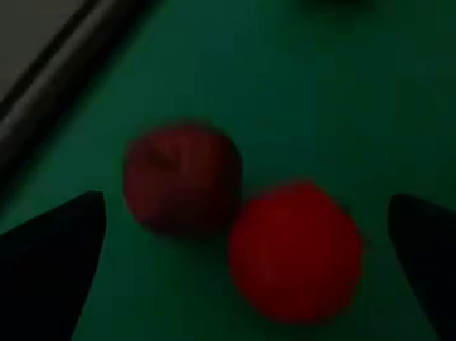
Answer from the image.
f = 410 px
> Using pixel coordinates with the origin at the top-left corner, does the round red fruit seen at (296, 252) have a smaller x value than the maroon apple?
no
> A person facing the same way as the camera: which side of the round red fruit seen at (296, 252) is the maroon apple on for them, right or left?
left
